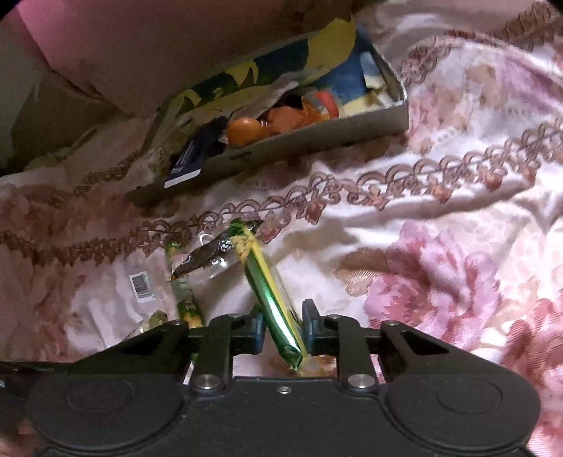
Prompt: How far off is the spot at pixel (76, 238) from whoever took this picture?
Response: 15.0 inches.

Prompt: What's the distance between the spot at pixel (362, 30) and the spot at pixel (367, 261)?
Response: 12.9 inches.

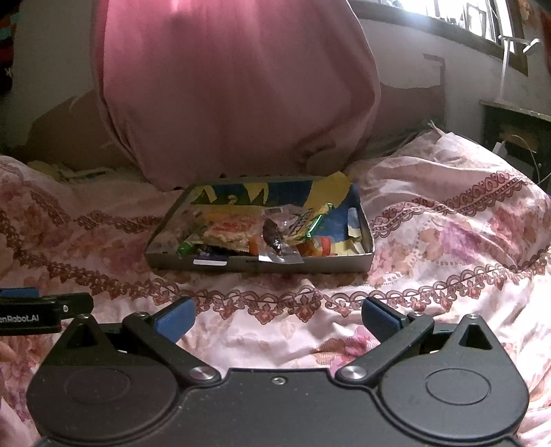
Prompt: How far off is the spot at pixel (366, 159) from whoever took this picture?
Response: 26.8 inches.

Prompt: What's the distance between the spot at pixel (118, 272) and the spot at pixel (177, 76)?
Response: 23.7 inches.

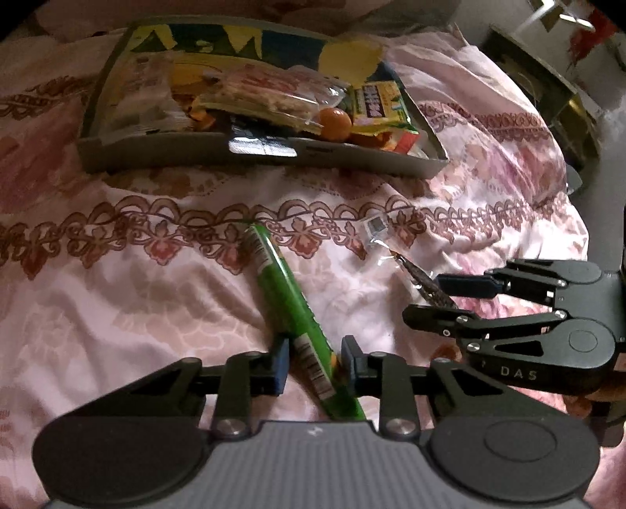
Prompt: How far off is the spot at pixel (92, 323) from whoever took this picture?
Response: 4.6 inches.

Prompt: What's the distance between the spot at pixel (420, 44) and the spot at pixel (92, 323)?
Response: 28.4 inches.

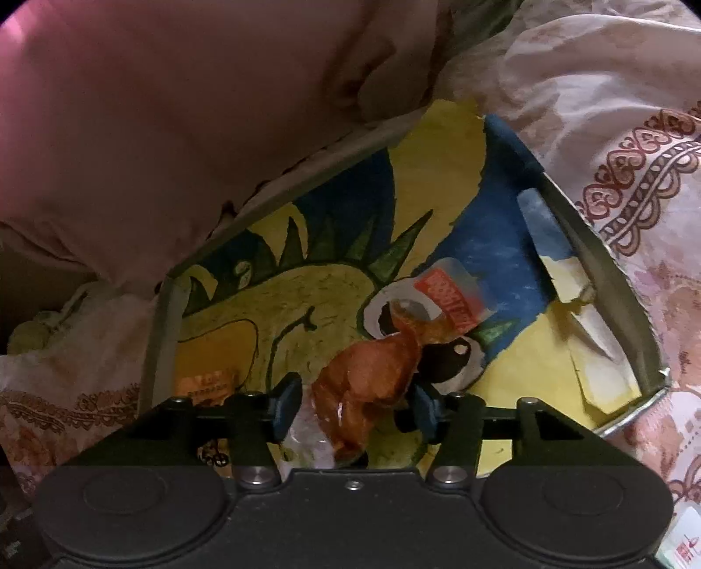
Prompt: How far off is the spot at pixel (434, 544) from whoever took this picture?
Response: 1.6 inches.

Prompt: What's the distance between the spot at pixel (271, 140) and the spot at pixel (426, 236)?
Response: 13.9 inches.

